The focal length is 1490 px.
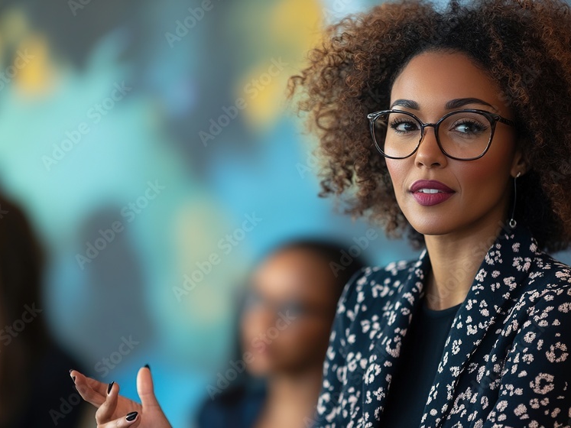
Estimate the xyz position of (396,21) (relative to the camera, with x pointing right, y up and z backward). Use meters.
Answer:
(0.25, 0.43, -3.33)

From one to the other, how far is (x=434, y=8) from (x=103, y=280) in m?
2.06

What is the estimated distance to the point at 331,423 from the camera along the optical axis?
331 cm

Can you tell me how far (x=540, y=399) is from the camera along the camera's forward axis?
2.44m

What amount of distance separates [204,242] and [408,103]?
2093mm

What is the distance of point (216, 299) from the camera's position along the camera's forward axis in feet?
16.1

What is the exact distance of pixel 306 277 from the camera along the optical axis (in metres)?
4.73

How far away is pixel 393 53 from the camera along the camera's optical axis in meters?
3.26

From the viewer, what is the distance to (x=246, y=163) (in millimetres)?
4820

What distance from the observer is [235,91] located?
15.9 ft

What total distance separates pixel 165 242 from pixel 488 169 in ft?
7.54

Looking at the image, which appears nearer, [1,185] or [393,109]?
[393,109]

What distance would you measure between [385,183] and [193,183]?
56.3 inches

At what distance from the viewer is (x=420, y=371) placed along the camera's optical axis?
300cm

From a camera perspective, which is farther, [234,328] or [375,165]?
[234,328]

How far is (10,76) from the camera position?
197 inches

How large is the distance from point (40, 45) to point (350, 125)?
1818mm

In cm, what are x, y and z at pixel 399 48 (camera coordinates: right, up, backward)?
(25, 36, -322)

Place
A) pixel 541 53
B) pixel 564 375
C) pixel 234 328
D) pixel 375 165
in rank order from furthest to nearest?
pixel 234 328
pixel 375 165
pixel 541 53
pixel 564 375

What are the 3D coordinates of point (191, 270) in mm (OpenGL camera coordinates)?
(-311, -188, -4922)

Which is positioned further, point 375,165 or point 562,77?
point 375,165

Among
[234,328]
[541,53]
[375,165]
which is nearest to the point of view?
[541,53]

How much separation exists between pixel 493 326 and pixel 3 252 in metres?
2.63
